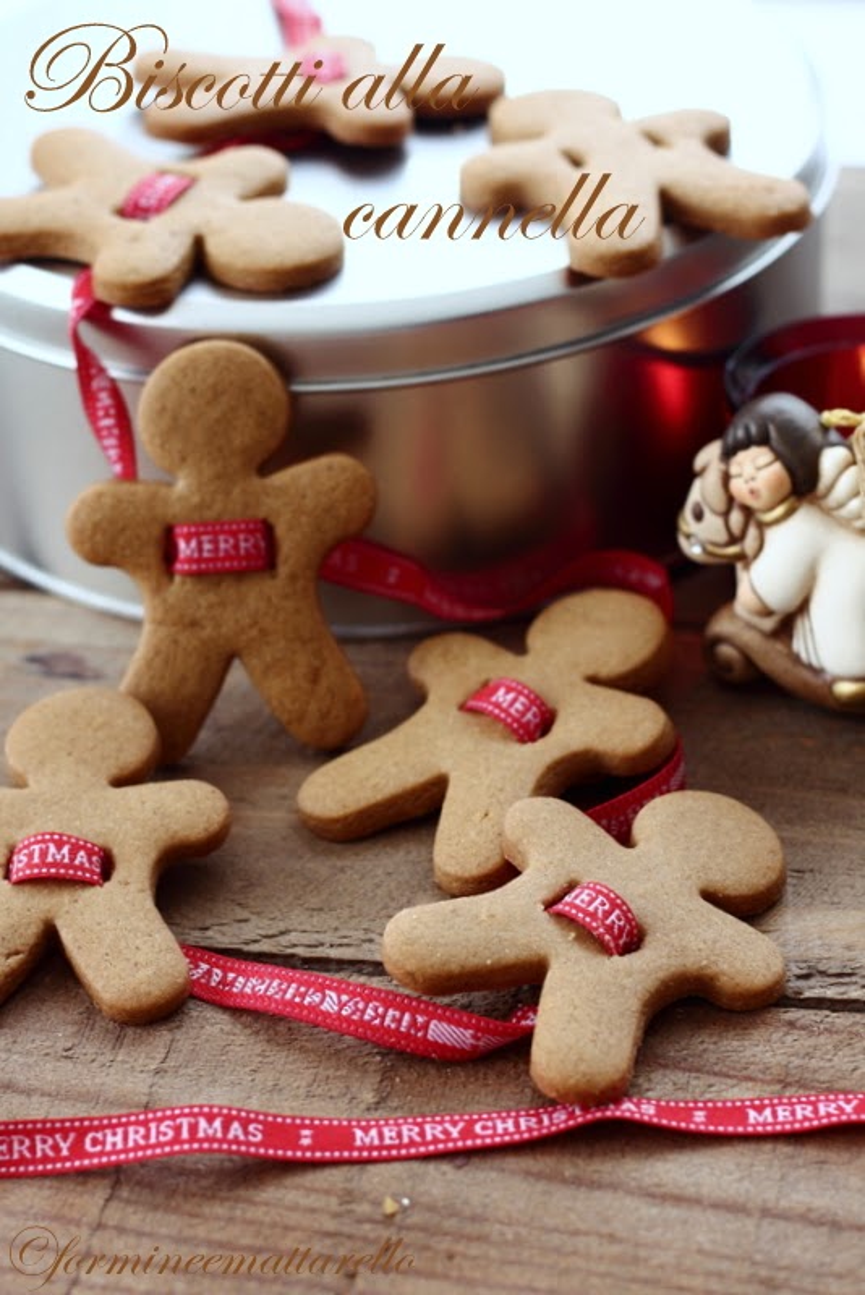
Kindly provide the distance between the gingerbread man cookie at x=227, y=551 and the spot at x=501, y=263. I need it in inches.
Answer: 3.5
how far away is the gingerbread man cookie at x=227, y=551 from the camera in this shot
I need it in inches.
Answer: 23.4
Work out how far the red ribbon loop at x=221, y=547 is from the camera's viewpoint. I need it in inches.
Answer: 23.4
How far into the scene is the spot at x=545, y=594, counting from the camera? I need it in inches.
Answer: 25.1
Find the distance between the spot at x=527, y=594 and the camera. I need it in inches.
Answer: 25.2
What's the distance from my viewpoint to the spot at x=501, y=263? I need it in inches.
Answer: 23.9
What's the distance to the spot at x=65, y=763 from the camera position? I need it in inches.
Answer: 22.7
